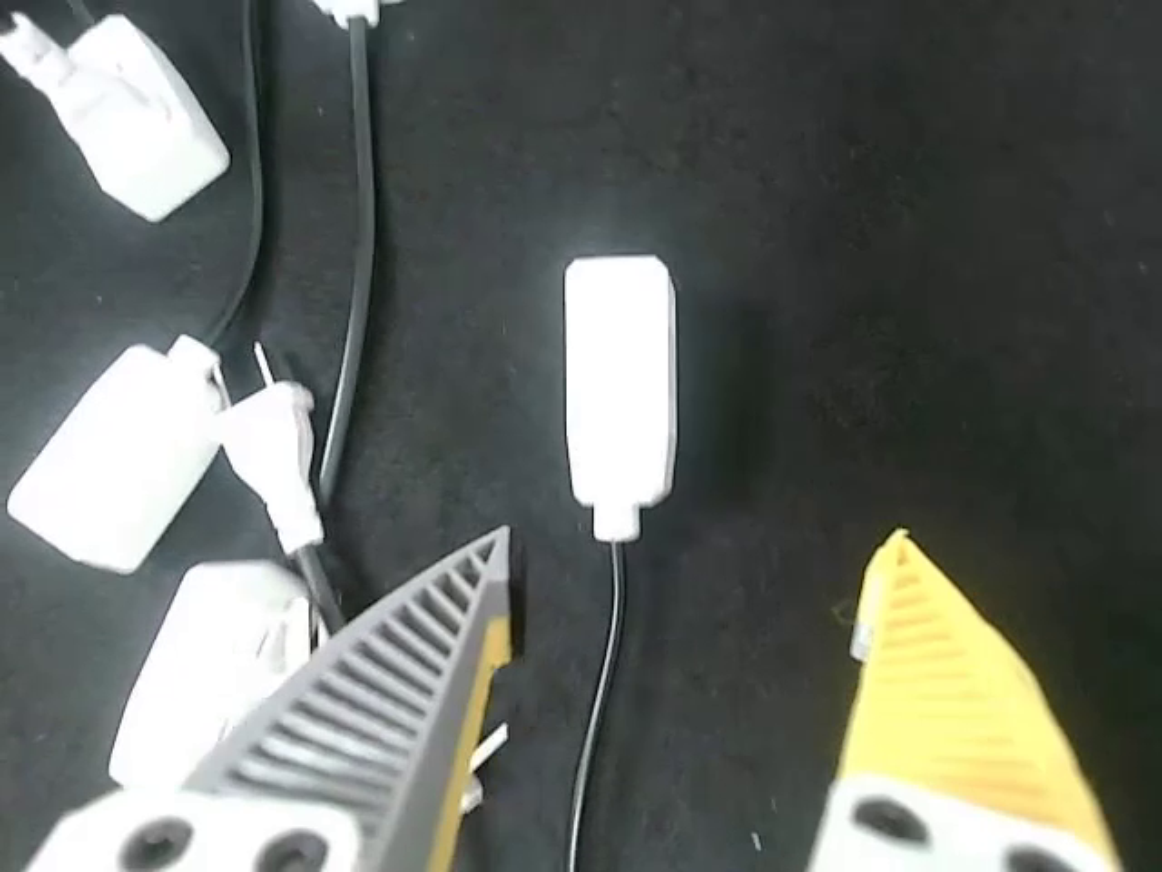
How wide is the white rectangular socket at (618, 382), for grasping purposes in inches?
1 inch.
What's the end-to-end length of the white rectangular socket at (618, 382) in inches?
2 inches.
